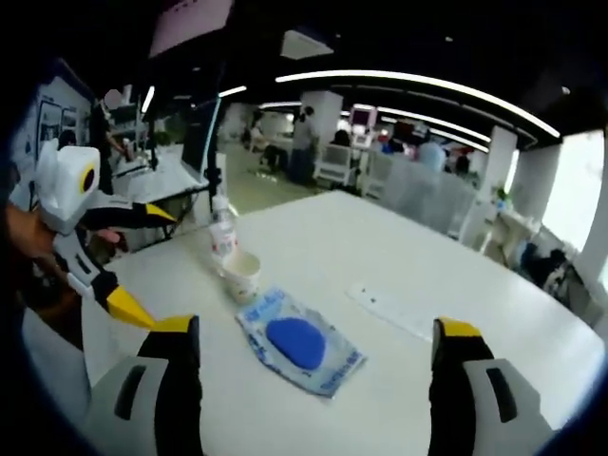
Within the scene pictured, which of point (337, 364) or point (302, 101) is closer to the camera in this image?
point (337, 364)

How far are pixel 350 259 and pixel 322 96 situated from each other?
540.1 centimetres

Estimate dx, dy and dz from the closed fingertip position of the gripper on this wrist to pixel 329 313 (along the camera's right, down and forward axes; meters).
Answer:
(0.020, 0.104, 0.243)

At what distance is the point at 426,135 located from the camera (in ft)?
8.26

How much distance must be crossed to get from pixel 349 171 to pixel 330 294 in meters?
2.52

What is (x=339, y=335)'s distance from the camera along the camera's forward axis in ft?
1.02

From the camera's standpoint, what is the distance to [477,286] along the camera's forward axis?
470 mm

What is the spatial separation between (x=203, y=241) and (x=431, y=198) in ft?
3.63

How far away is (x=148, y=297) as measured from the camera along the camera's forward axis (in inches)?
11.93

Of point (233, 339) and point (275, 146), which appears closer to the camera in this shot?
point (233, 339)

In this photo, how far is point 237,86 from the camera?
4.69 m

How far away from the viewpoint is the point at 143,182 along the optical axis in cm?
49.2

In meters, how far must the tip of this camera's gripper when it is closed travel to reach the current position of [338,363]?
0.21

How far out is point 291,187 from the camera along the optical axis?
3.46 m

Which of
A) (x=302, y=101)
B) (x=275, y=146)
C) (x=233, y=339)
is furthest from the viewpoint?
(x=302, y=101)

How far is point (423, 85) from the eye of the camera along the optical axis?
3178mm

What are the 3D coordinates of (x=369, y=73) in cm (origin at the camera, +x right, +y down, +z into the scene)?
(111.7, -315.5, 300.1)

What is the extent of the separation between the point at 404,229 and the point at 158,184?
0.92 metres

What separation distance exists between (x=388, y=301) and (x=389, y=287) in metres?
0.05

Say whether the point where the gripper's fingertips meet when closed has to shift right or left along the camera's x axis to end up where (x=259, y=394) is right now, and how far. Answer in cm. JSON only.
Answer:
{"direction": "left", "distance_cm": 8.7}

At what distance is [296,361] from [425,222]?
103.7cm

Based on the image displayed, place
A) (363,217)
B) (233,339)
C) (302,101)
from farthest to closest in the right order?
(302,101)
(363,217)
(233,339)

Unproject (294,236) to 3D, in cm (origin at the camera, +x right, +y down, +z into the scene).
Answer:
(-5.5, 1.5, 61.1)

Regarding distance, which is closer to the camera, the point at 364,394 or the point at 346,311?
the point at 364,394

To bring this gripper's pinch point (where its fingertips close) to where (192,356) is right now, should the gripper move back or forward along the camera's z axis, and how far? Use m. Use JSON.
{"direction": "back", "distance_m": 0.066}

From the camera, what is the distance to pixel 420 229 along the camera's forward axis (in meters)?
0.79

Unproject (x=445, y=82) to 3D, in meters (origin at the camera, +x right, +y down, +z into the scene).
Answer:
(2.337, -2.645, 2.232)
